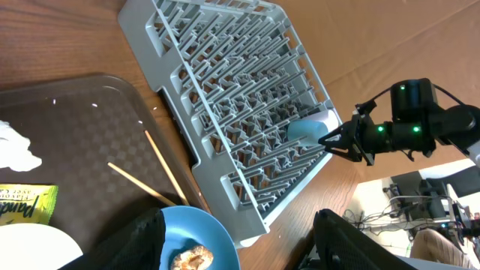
Horizontal and vertical move so the jaws point at the blue plate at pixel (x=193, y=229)?
A. left: 7.3 cm and down: 22.1 cm
B. right: 7.3 cm and up: 22.1 cm
C. left: 7.3 cm and up: 22.1 cm
D. right: 7.3 cm and down: 22.1 cm
A
Question for the scene: gripper goes 40 cm ahead in its facing direction — is the blue plate still beyond it?
A. No
B. Yes
A
